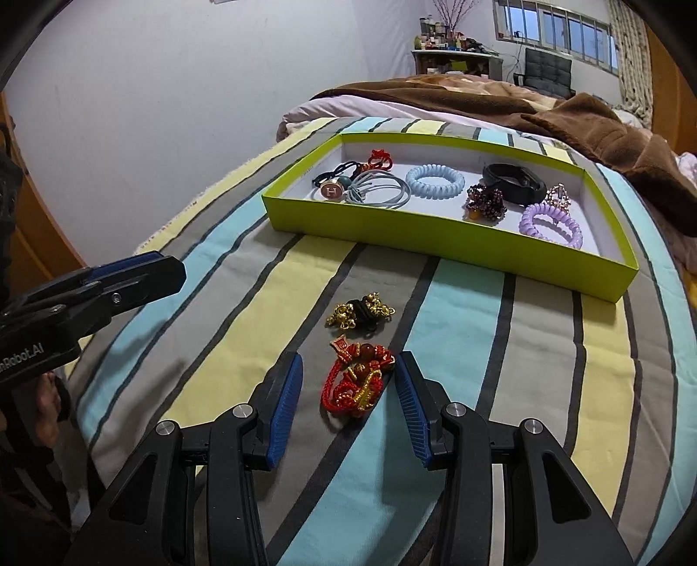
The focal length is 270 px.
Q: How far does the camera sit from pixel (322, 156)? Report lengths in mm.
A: 253 millimetres
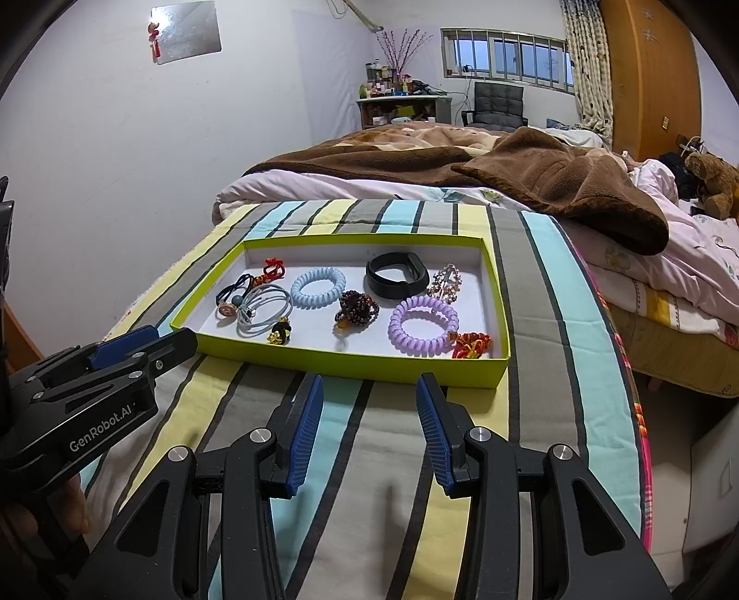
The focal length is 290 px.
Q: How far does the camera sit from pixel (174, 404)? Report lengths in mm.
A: 191 millimetres
